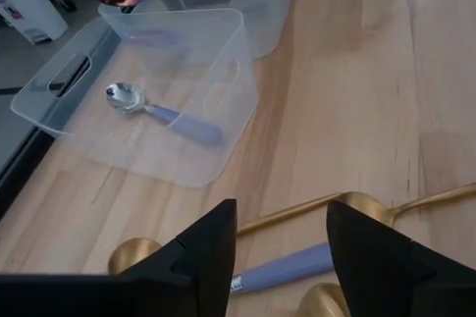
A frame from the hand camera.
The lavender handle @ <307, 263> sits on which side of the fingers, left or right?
Right
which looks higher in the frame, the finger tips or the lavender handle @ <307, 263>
The finger tips
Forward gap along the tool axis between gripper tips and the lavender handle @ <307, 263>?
Roughly 73mm
